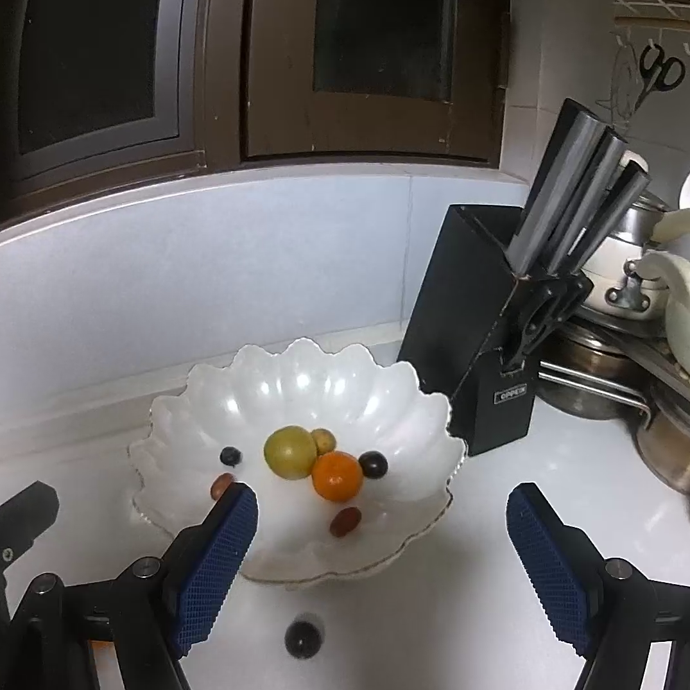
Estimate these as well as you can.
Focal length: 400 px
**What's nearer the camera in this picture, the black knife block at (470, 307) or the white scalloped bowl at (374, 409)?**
the black knife block

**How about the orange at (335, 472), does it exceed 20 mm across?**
yes

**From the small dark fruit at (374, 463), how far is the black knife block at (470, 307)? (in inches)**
6.3 in

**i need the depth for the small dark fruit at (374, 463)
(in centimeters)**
34.5 cm

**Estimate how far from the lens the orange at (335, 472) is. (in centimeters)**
32.2 cm

